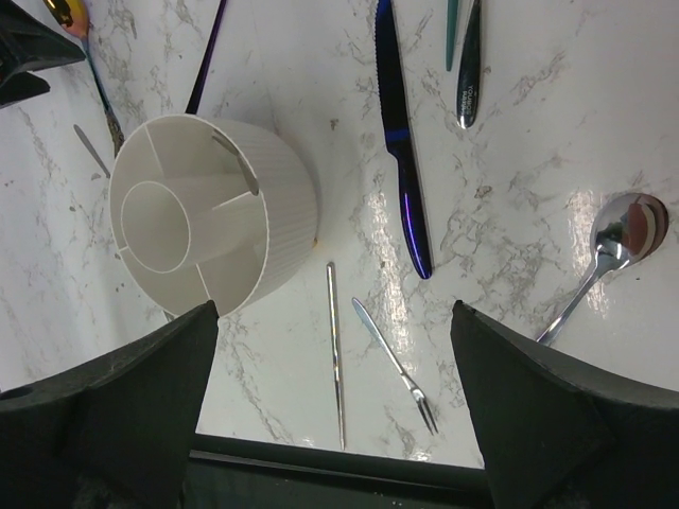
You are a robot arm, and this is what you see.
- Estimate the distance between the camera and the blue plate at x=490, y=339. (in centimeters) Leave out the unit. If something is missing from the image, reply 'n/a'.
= n/a
- If you measured straight from the thin stick at x=335, y=350 to point x=335, y=382 with a ruler, what would you get? (in centimeters) Leave out the unit. If something is missing from the image, reply 'n/a'.
= 3.2
- Where in the image can you see a blue-handled knife? If something is missing from the image, reply 'n/a'.
= x=401, y=159
- Guess how far point x=541, y=472 is from the lens. (in centimeters) Leave out the unit.
= 8.4
- Estimate depth: the small fork. (in centimeters) Leave out the unit. If something is missing from the image, reply 'n/a'.
= 35.5
- I need to know: is point x=142, y=376 nearer the camera than the white holder at x=281, y=212 is? If something is missing from the image, reply 'n/a'.
= Yes
